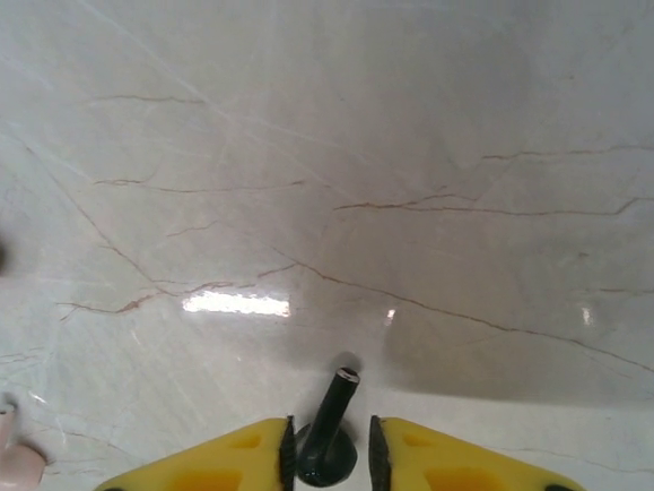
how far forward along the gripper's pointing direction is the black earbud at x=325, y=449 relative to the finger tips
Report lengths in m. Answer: Estimated 0.008 m.
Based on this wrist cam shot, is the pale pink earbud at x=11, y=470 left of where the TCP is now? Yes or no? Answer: yes
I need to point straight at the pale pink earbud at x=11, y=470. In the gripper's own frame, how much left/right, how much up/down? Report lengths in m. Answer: It's 0.102 m to the left and 0.046 m down.
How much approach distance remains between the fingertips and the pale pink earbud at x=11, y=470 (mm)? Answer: Approximately 30 mm.
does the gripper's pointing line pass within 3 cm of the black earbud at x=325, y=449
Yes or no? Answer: yes
